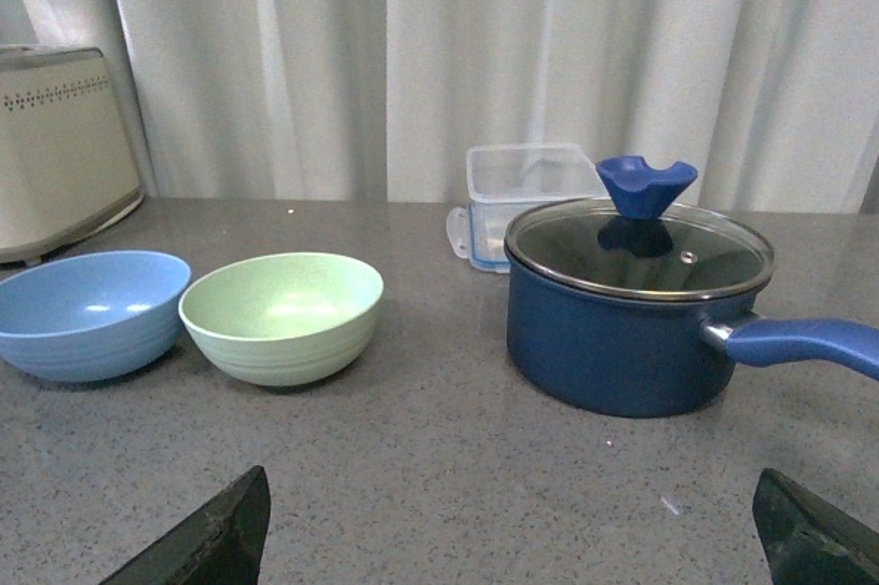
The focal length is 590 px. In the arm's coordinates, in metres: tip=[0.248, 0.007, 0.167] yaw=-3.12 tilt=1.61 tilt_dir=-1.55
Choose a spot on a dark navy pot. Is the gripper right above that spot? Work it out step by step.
Dark navy pot: at (637, 309)
Spot straight below the gripper: below the image
Gap right in the image ≈ 0.090 m
Gap up in the image ≈ 0.214 m
Image right, in the arm's axes = (cos(yaw), sin(yaw)) = (cos(-3.12), sin(-3.12)) = (-1.000, -0.022)
Image up, in the arm's axes = (-sin(yaw), cos(yaw)) = (0.022, -1.000)
Move = gap right × image right + gap up × image up = 0.090 × (-1.000, -0.022) + 0.214 × (0.022, -1.000) = (-0.085, -0.216) m
New position = tip + move = (0.248, 0.007) + (-0.085, -0.216) = (0.163, -0.209) m
Length of the move = √((-0.085)² + (-0.216)²) = 0.232 m
Lined up (within 0.02 m)? 0.232 ≥ 0.02, so no
